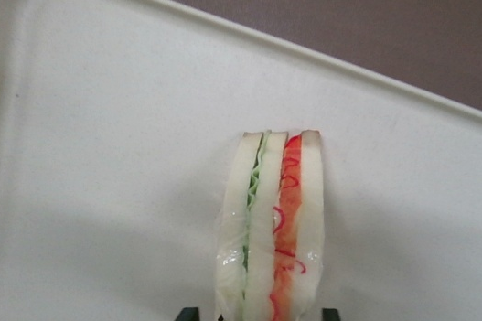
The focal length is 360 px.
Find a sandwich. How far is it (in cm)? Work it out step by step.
Position in the image: (269, 261)
Endpoints: (216, 274), (319, 280)
Apparent size = √((319 - 216)² + (280 - 274)²) = 103 px
True size ≈ 4.3 cm
Distance from the camera = focal length × true size / apparent size = 360 × 4.3 / 103 = 15.0 cm
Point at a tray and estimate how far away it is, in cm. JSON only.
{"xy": [104, 168], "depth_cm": 22.1}
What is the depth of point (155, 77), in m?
0.21
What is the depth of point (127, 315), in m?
0.24
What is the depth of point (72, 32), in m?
0.20
